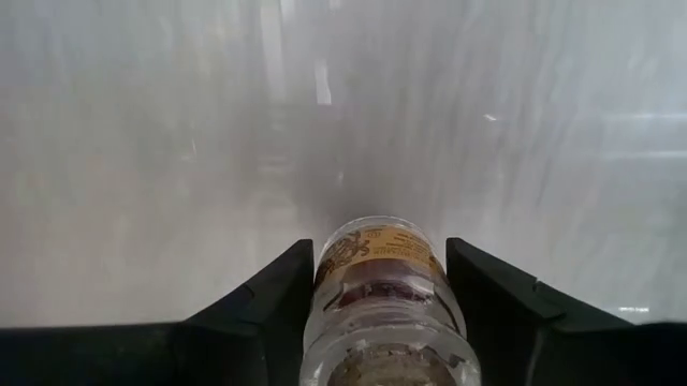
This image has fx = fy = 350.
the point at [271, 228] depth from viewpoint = 13 cm
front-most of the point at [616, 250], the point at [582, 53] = the point at [582, 53]
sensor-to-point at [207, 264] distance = 14 cm
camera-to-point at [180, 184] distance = 12 cm
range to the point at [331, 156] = 12 cm
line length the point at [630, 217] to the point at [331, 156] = 11 cm
